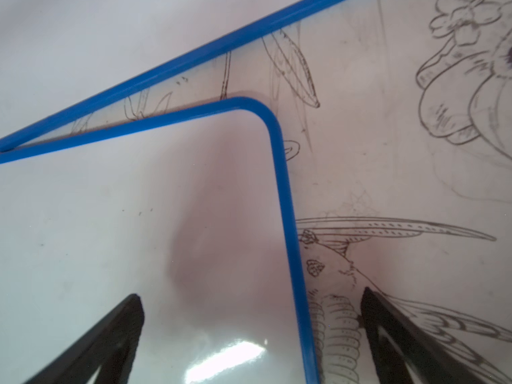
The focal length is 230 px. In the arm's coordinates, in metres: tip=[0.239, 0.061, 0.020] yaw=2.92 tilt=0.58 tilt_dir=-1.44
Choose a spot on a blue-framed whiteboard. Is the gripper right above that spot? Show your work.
Blue-framed whiteboard: at (50, 43)
Spot straight below the gripper: (259, 294)
Gap right in the picture ≈ -0.128 m
Gap up in the picture ≈ 0.129 m
Picture right, in the arm's axes = (cos(yaw), sin(yaw)) = (cos(2.92), sin(2.92)) = (-0.976, 0.220)
Picture up, in the arm's axes = (-sin(yaw), cos(yaw)) = (-0.220, -0.976)
Move = gap right * picture right + gap up * picture up = -0.128 * (-0.976, 0.220) + 0.129 * (-0.220, -0.976) = (0.097, -0.154) m
Goal = tip + move = (0.239, 0.061) + (0.097, -0.154) = (0.336, -0.093) m
Length of the move = sqrt(0.097^2 + (-0.154)^2) = 0.182 m
Lined up (within 0.02 m)? 0.182 >= 0.02, so no
